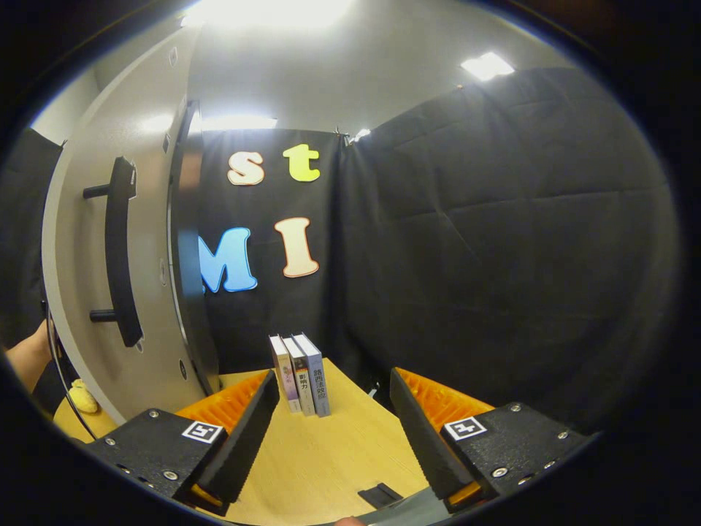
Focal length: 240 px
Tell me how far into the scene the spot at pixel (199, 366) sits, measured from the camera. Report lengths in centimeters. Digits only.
36.2

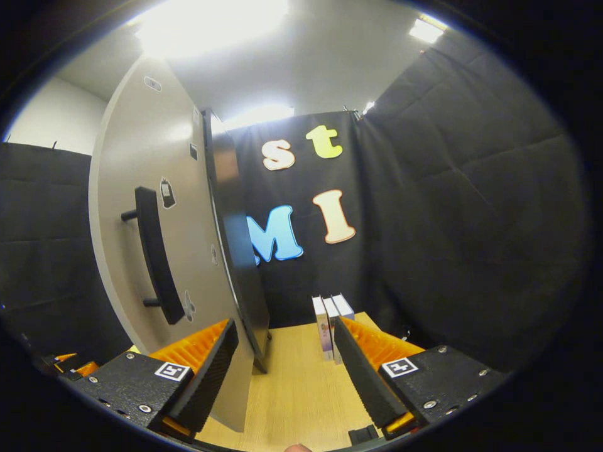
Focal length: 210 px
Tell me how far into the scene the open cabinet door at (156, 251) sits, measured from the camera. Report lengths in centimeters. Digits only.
15.6

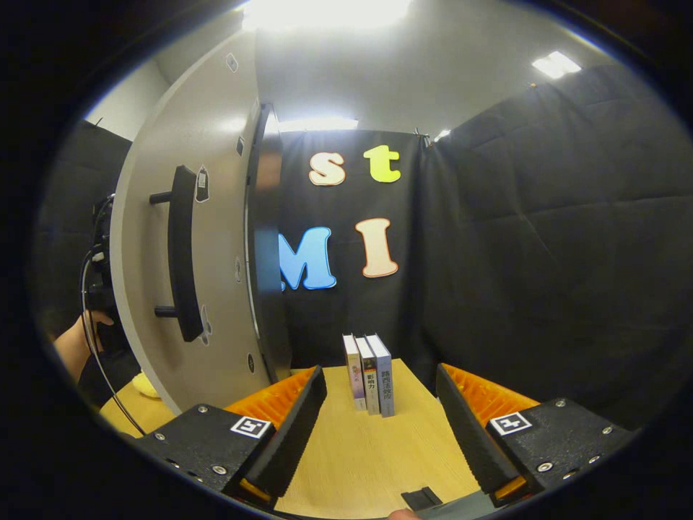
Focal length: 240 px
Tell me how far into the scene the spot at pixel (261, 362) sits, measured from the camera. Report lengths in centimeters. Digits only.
41.0

